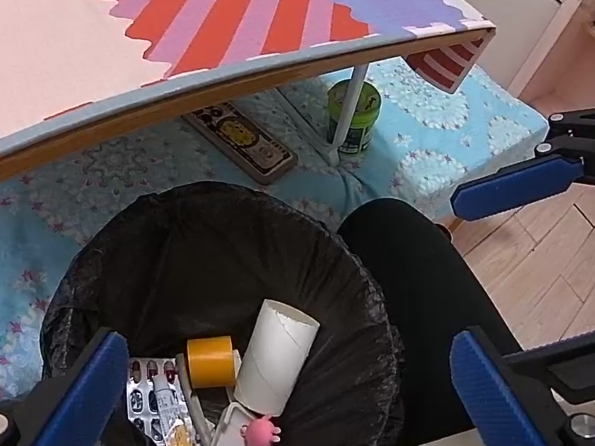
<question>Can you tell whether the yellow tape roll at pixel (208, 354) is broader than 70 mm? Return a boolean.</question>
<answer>false</answer>
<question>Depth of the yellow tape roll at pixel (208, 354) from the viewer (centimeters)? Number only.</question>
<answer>37.5</answer>
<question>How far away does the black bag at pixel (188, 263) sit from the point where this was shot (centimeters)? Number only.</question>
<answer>35.1</answer>
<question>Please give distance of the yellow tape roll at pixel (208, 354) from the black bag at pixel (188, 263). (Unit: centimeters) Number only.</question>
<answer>8.8</answer>
